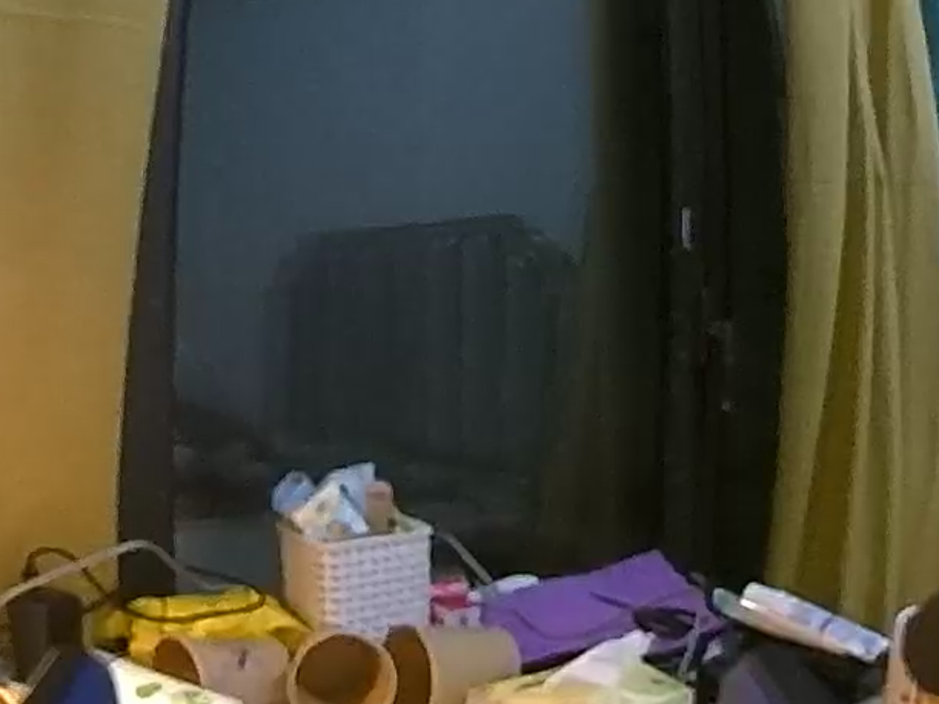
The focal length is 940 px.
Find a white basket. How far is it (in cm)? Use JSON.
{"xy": [345, 584], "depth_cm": 70.6}
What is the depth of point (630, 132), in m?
1.293
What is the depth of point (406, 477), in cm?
104.6
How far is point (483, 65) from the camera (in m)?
1.065
